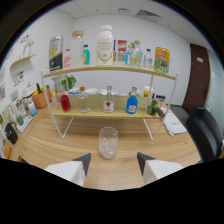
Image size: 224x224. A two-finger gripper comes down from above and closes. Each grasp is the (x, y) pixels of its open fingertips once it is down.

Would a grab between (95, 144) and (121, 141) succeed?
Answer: Yes

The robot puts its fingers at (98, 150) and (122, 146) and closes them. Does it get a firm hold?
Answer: No

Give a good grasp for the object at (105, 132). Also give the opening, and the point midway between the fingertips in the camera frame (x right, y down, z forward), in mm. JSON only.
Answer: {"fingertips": [[96, 139], [120, 139]], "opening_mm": 83, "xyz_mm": [-13, 91, 288]}

